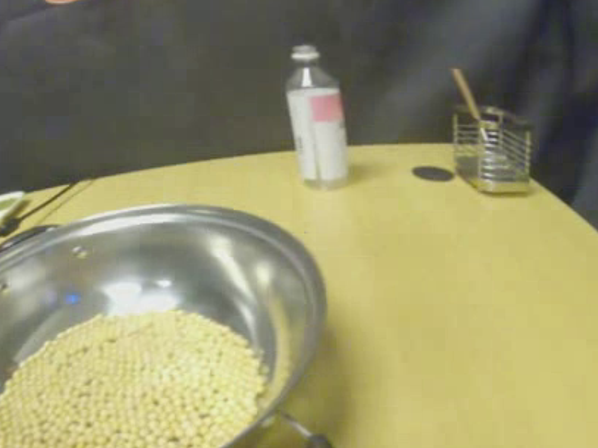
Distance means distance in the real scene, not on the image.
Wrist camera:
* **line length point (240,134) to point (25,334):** 50.8 centimeters
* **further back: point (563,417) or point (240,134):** point (240,134)
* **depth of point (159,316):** 33.7 centimeters
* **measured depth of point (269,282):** 30.2 centimeters
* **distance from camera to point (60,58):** 65.1 centimeters
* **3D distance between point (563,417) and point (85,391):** 31.2 centimeters
